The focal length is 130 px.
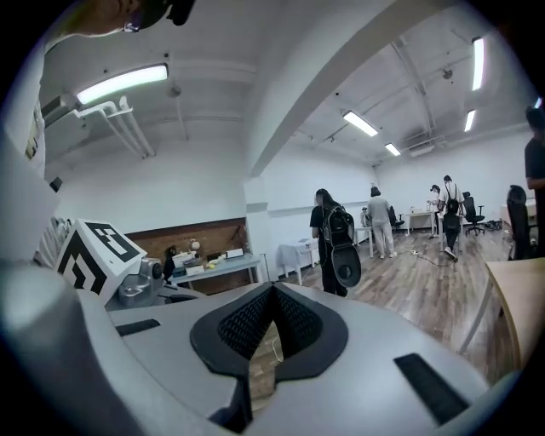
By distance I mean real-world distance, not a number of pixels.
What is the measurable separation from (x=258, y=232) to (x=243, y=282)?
0.920m

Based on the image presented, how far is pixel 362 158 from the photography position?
4.263 m

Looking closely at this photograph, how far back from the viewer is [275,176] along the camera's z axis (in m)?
2.770

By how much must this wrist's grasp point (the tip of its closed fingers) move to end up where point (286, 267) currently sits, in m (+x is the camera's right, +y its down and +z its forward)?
(0.281, 1.014, 2.580)

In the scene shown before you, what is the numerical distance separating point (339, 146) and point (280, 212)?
9.716ft

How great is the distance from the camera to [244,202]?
236.3cm

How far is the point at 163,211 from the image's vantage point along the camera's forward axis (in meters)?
1.767

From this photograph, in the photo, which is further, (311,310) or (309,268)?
(309,268)

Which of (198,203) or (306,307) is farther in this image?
(198,203)

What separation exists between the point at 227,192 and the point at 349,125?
3.360 m

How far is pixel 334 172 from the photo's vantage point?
3580mm

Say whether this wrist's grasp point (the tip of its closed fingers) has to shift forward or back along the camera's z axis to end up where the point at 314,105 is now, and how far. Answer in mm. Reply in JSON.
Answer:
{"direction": "forward", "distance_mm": 884}

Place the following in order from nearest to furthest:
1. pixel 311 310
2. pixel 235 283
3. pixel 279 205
pixel 311 310, pixel 235 283, pixel 279 205

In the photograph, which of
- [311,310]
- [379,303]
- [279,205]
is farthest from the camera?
[279,205]

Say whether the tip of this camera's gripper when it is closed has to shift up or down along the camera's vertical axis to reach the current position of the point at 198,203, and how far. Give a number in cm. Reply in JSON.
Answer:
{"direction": "up", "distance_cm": 33.1}

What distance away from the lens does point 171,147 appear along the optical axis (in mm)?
1865

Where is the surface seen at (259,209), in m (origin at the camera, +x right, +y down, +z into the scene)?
(-0.282, -0.175, 2.438)

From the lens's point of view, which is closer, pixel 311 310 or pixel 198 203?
pixel 311 310

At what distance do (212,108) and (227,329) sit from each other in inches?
105.50

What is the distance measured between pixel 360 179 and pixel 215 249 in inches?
202.82

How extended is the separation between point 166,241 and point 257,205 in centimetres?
173.7

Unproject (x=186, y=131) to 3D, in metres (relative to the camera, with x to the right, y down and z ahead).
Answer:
(-1.694, -1.704, 1.920)

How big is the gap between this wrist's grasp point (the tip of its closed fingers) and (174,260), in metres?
1.899

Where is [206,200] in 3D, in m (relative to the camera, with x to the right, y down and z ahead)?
(-1.191, -0.327, 2.098)

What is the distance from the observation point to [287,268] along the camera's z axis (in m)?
2.695

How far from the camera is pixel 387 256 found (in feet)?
8.304

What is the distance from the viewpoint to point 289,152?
9.853 ft
